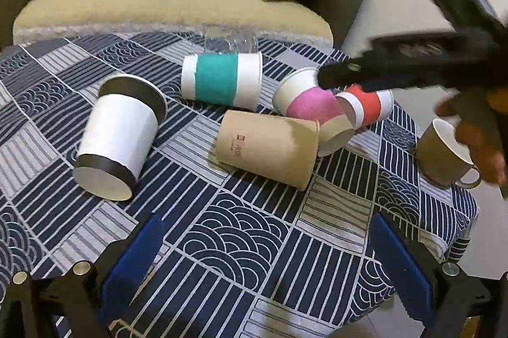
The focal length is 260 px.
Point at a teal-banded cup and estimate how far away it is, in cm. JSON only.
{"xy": [221, 79], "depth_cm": 27.7}
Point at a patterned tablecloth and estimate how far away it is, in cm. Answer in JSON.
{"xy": [249, 240], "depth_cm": 20.4}
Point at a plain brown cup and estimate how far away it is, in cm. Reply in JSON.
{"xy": [268, 152], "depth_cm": 22.1}
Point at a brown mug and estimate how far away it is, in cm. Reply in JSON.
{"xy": [446, 156], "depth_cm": 30.3}
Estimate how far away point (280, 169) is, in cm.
22.4
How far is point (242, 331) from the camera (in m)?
0.147
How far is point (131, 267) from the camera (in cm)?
7.8
